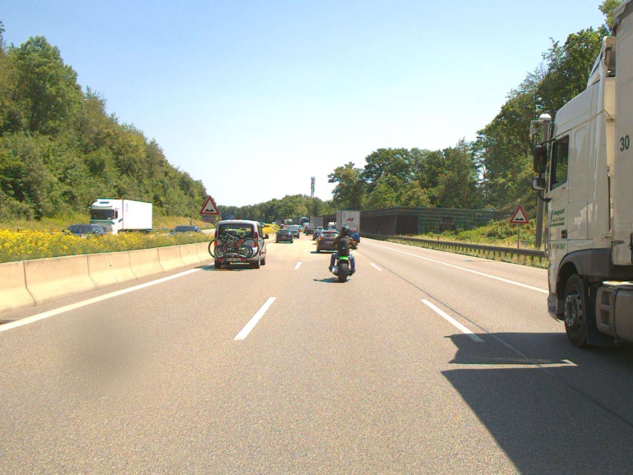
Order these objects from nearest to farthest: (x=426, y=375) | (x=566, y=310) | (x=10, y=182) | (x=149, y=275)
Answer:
1. (x=426, y=375)
2. (x=566, y=310)
3. (x=149, y=275)
4. (x=10, y=182)

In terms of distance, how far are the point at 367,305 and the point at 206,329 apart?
4.42 metres

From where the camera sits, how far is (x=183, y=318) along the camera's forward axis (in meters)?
12.1

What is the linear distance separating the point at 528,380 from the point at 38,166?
80.1m

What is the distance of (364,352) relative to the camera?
878 cm

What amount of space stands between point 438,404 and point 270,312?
6992mm

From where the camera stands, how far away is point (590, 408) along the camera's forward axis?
6039 millimetres

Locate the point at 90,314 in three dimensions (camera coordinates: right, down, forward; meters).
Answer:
(-4.03, 1.31, 12.60)

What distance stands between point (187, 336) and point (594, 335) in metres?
5.69

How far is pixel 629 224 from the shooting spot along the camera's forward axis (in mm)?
7674

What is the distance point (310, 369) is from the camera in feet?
25.6

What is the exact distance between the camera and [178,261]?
26768mm

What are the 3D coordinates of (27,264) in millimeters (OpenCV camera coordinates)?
(-5578, 496, 13684)

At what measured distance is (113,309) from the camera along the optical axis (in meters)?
13.5

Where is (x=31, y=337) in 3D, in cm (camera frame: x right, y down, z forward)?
(-396, 133, 986)

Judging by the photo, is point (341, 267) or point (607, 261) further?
point (341, 267)

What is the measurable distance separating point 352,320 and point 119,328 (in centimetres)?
382

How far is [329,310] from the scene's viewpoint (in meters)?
13.4

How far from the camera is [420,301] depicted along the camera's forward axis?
15143 mm

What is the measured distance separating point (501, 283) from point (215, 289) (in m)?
8.68

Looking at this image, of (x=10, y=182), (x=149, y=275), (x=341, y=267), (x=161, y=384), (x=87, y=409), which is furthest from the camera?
(x=10, y=182)

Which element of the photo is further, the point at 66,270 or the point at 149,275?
the point at 149,275

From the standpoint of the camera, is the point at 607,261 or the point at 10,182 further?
the point at 10,182
